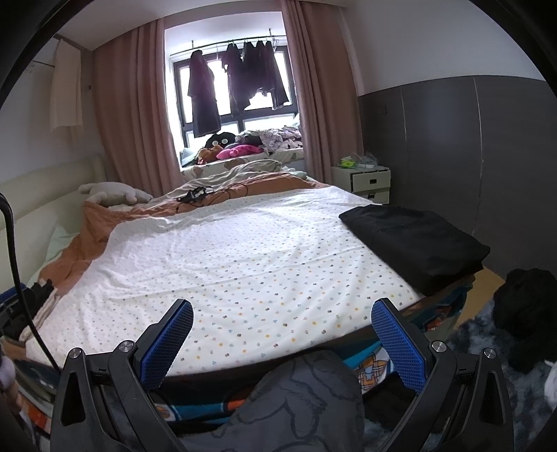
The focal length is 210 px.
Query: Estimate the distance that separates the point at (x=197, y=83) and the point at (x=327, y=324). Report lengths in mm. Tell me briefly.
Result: I'd say 2459mm.
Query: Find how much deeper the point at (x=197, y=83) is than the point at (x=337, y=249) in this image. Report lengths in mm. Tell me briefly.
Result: Estimated 1150mm.
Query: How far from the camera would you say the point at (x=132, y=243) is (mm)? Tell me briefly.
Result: Close to 872mm.
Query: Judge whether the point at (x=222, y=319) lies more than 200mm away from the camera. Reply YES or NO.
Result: YES.
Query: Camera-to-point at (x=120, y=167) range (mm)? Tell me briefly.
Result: That's 1559mm.
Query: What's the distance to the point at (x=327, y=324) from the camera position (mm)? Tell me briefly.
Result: Depth: 348mm.
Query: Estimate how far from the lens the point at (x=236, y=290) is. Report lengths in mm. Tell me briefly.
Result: Roughly 462mm from the viewpoint.
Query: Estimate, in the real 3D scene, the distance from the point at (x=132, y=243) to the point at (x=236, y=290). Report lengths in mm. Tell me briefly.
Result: Estimated: 753mm.
